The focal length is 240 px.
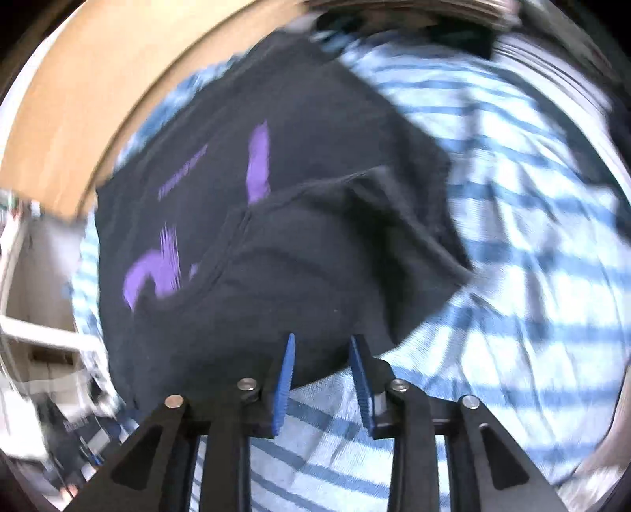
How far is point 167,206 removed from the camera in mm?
258

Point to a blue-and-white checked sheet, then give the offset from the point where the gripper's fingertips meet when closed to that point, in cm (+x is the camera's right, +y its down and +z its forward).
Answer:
[513,276], offset (11.6, -3.4, -2.0)

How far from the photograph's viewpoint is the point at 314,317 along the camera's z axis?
0.530 ft

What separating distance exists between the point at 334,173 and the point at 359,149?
2.8 cm

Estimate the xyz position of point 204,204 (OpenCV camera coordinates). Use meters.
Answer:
(-0.116, -0.070, 0.228)

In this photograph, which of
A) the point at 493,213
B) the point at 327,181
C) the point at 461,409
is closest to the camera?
the point at 461,409

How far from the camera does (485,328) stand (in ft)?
0.369

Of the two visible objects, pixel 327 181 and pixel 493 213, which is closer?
pixel 493 213

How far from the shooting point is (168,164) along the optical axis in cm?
27.5

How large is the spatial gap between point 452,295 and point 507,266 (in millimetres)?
41

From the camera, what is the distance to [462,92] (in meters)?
0.143

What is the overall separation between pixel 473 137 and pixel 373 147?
3.20 inches

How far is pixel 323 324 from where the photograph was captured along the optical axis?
0.518 ft

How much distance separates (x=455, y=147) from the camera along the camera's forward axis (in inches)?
5.61

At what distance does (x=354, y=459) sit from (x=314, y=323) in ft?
0.333

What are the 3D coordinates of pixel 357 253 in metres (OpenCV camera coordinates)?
(0.027, -0.012, 0.157)

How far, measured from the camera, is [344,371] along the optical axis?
0.146 metres

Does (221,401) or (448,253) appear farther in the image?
(448,253)
